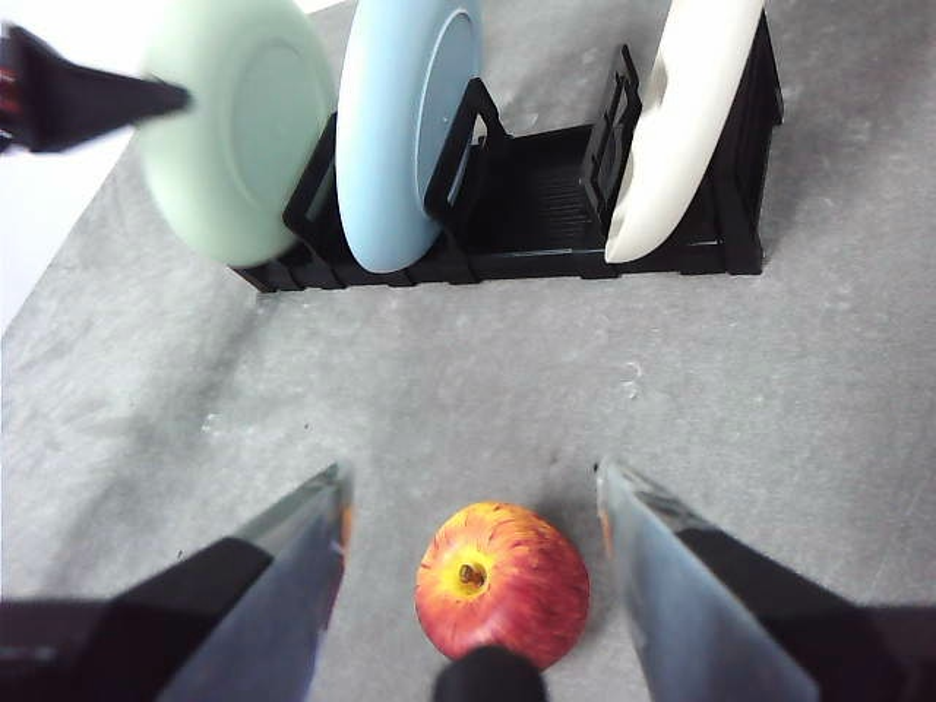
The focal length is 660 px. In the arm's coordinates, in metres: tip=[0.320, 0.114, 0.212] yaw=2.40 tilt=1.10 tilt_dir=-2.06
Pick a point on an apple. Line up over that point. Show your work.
Apple: pixel (502, 581)
Spot straight below the gripper: (683, 679)
Error right in the picture: about -0.053 m
Error up in the picture: about 0.028 m
Picture right, in the arm's axes = (cos(yaw), sin(yaw)) = (cos(2.40), sin(2.40)) = (-0.737, 0.675)
Picture up, in the arm's axes = (-sin(yaw), cos(yaw)) = (-0.675, -0.737)
Move = error right * picture right + error up * picture up = -0.053 * (-0.737, 0.675) + 0.028 * (-0.675, -0.737) = (0.020, -0.056) m
New position = tip + move = (0.320, 0.114) + (0.020, -0.056) = (0.340, 0.058) m
Length of the move = sqrt(0.020^2 + (-0.056)^2) = 0.059 m
Lined up before moving (within 0.02 m)? 0.059 >= 0.02, so no
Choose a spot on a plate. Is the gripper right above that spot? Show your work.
Plate: pixel (225, 161)
Spot straight below the gripper: (683, 679)
Error right in the picture: about -0.194 m
Error up in the picture: about 0.278 m
Picture right, in the arm's axes = (cos(yaw), sin(yaw)) = (cos(2.40), sin(2.40)) = (-0.737, 0.675)
Picture up, in the arm's axes = (-sin(yaw), cos(yaw)) = (-0.675, -0.737)
Move = error right * picture right + error up * picture up = -0.194 * (-0.737, 0.675) + 0.278 * (-0.675, -0.737) = (-0.045, -0.336) m
New position = tip + move = (0.320, 0.114) + (-0.045, -0.336) = (0.275, -0.222) m
Length of the move = sqrt((-0.045)^2 + (-0.336)^2) = 0.339 m
Lined up (within 0.02 m)? 0.339 >= 0.02, so no
